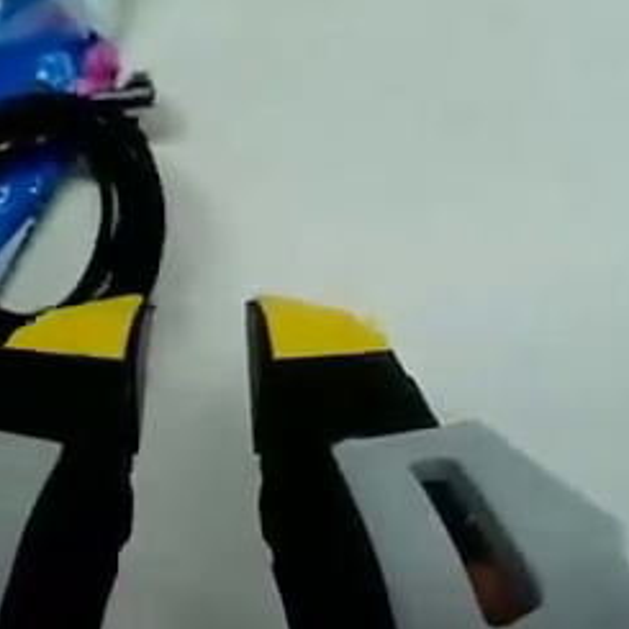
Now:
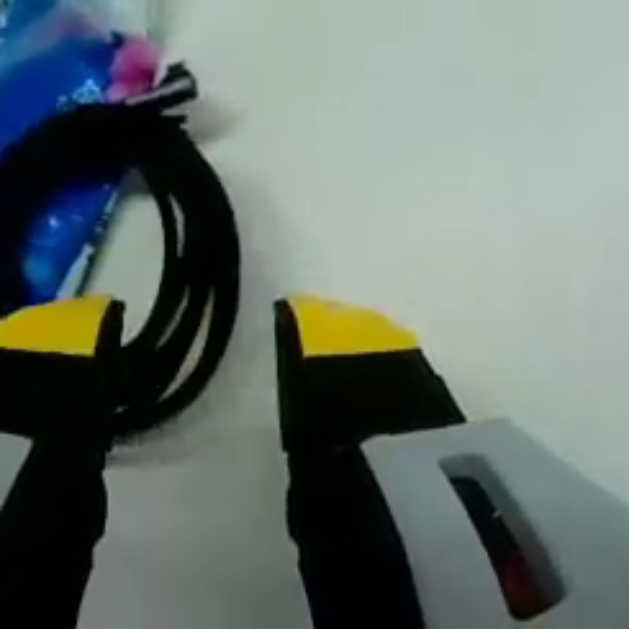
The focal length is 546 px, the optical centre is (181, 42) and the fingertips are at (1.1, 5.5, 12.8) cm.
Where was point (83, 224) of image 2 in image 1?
[30, 199]
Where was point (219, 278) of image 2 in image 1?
[144, 262]
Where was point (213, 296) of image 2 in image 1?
[138, 279]
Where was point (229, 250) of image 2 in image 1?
[156, 238]
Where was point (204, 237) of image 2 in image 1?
[135, 224]
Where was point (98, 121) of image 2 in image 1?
[56, 108]
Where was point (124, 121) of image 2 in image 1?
[77, 110]
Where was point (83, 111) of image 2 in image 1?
[45, 97]
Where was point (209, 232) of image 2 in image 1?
[140, 220]
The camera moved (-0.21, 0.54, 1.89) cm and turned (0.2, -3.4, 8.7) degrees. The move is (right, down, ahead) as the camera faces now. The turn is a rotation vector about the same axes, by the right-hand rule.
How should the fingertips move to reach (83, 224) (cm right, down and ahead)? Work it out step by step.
In image 1: (30, 199)
Lens distortion: small
Without the rotation = (30, 199) rotated by (-0.2, 3.4, -8.7) degrees = (89, 217)
Disparity in y = 217 - 224 = -7 px, too small to triangulate
Depth ≈ 17.7 cm
Right of the camera ≈ -3.4 cm
Down from the camera ≈ 6.2 cm
Offset = (right, down, depth) - fingertips = (-3.4, 6.2, 17.7) - (1.1, 5.5, 12.8) = (-4.5, 0.7, 4.9) cm
Between the fingers? no
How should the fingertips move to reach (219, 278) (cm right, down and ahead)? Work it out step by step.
In image 1: (144, 262)
Lens distortion: too large to triangulate
Depth ≈ 13.3 cm
Right of the camera ≈ 1.0 cm
Down from the camera ≈ 6.2 cm
Offset = (right, down, depth) - fingertips = (1.0, 6.2, 13.3) - (1.1, 5.5, 12.8) = (-0.1, 0.7, 0.5) cm
Between the fingers? maybe
